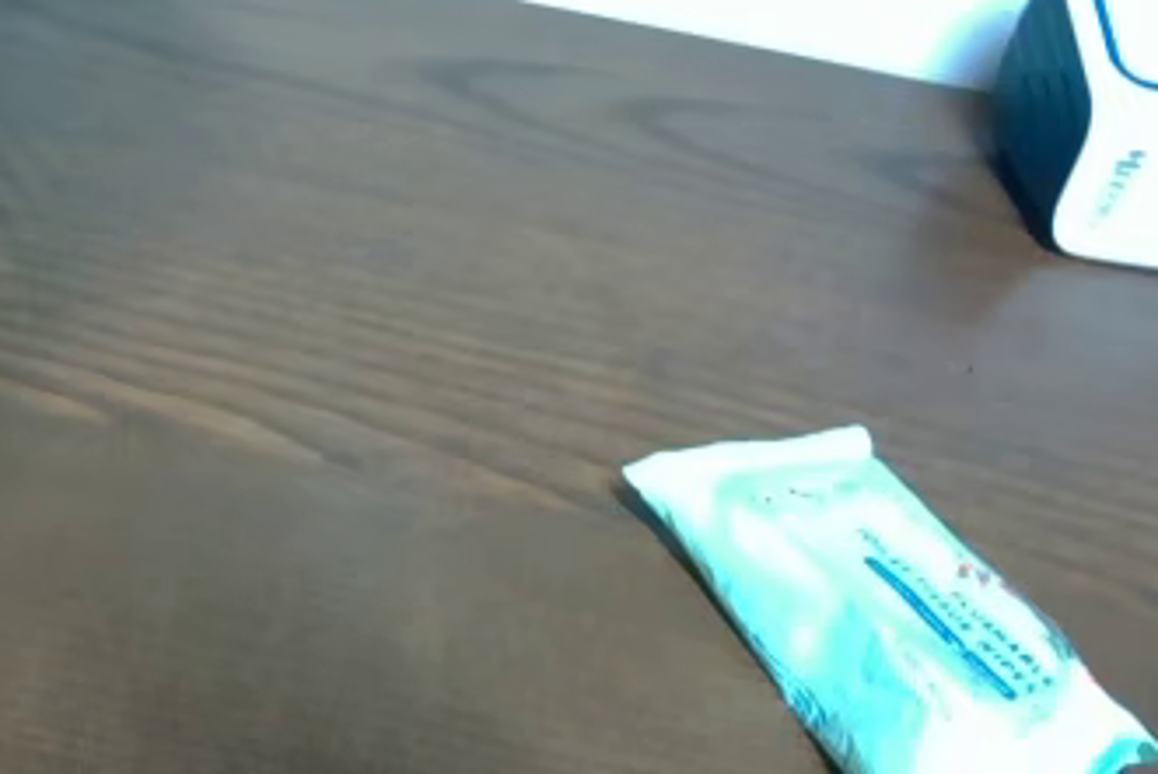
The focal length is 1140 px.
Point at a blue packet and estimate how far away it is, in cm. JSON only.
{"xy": [953, 705], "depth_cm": 24.8}
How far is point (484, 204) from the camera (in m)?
0.420
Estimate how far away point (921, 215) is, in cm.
46.2
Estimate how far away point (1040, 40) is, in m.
0.475
